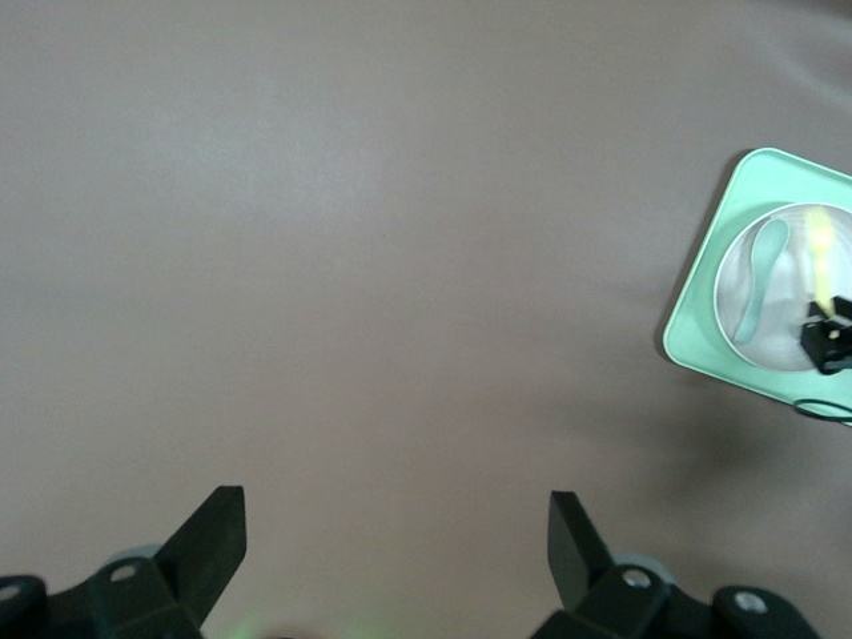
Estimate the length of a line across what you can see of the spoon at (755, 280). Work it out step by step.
Real span ≈ 14.8 cm
Endpoints: (734, 341), (778, 219)
Span in the image = √((778 − 734)² + (341 − 219)²) = 130 px
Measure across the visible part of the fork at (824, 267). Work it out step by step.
Real span ≈ 13.0 cm
Endpoints: (817, 207), (831, 317)
Span in the image = √((831 − 817)² + (317 − 207)²) = 111 px
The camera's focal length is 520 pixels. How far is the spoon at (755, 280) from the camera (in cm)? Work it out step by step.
Depth = focal length × real span ÷ span in the image = 520 × 14.8 ÷ 130 = 59.2 cm
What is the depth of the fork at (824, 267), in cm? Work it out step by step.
Depth = focal length × real span ÷ span in the image = 520 × 13.0 ÷ 111 = 60.9 cm
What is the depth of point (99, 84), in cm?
59.4
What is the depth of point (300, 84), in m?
0.59
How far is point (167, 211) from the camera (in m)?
0.61
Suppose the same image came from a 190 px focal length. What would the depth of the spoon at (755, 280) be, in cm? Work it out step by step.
Depth = focal length × real span ÷ span in the image = 190 × 14.8 ÷ 130 = 21.6 cm
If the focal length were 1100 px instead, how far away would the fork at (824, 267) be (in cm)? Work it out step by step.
Depth = focal length × real span ÷ span in the image = 1100 × 13.0 ÷ 111 = 128.8 cm
